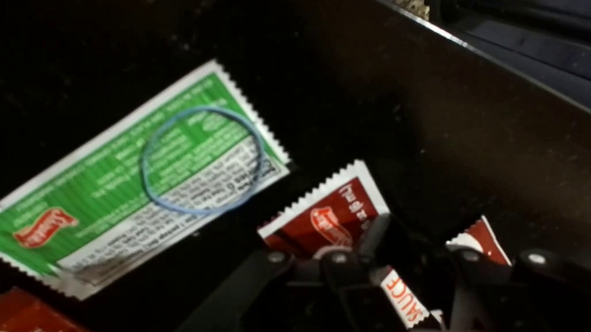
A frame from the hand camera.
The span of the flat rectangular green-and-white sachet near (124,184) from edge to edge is 4.4cm.
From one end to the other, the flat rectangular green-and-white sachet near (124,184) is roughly 9.5cm.
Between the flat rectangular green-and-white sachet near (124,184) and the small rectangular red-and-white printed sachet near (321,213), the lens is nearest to the flat rectangular green-and-white sachet.
